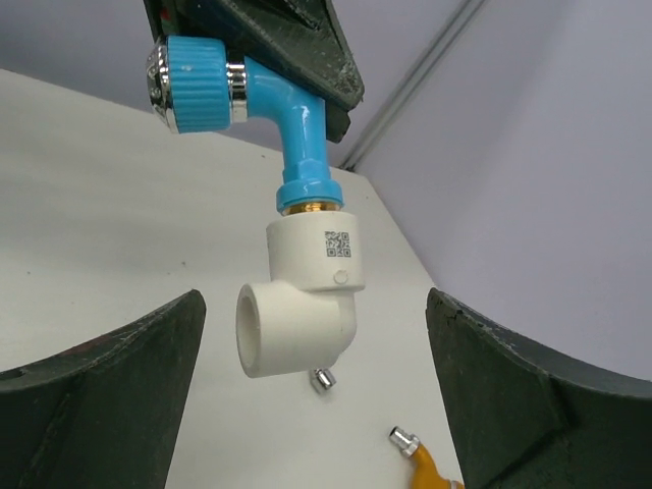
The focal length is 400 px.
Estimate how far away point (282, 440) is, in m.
0.368
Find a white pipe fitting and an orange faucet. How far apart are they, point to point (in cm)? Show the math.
White pipe fitting: pixel (295, 320), depth ≈ 14.2 cm
Orange faucet: pixel (429, 474), depth ≈ 40.8 cm
Offset in the image plane ≈ 23.9 cm
Depth offset = 40.8 − 14.2 = 26.6 cm
Straight-line distance = √(offset in the image plane² + depth offset²) = √(23.9² + 26.6²) = 35.8 cm
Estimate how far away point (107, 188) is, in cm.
45.1
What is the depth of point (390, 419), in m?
0.461
